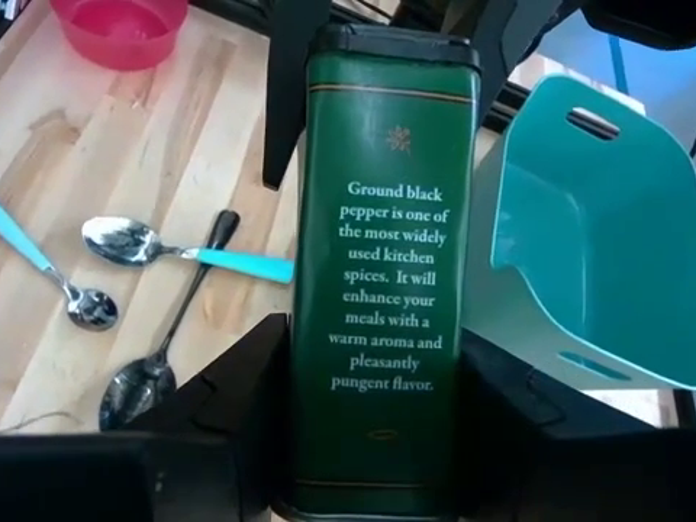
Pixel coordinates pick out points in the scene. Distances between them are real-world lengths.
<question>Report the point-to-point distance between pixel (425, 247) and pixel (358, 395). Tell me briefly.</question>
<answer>~2.6 cm</answer>
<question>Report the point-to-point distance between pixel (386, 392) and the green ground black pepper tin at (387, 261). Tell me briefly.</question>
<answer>~2.1 cm</answer>
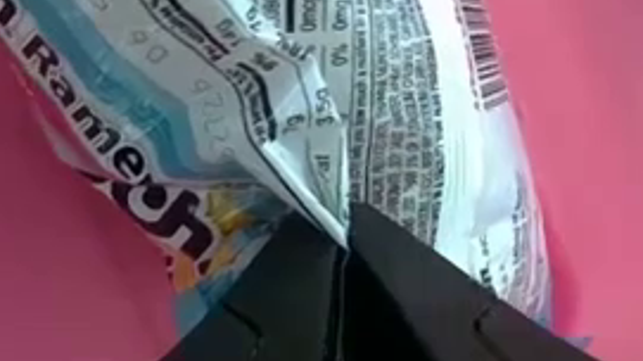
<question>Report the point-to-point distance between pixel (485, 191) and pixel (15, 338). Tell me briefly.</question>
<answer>~9.5 cm</answer>
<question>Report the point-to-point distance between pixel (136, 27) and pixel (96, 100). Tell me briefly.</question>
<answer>~1.1 cm</answer>
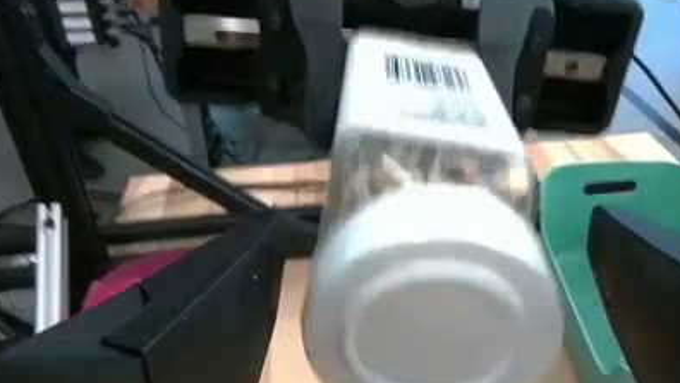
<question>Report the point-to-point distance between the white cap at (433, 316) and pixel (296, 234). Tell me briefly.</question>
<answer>~54.7 cm</answer>
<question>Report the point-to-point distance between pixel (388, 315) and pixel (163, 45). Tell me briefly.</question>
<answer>~16.5 cm</answer>
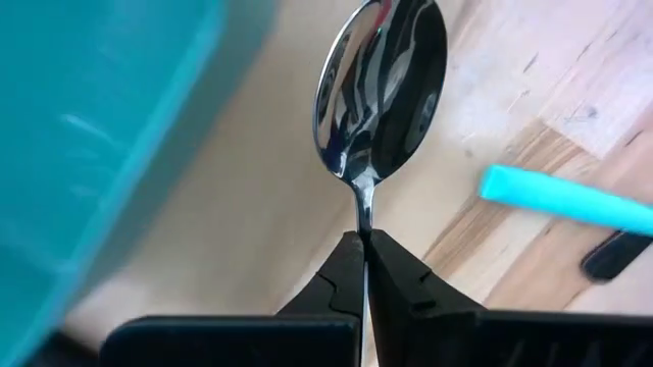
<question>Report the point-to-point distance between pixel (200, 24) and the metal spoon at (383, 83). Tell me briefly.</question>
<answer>~12.1 cm</answer>
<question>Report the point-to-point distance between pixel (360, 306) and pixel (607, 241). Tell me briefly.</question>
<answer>~18.1 cm</answer>
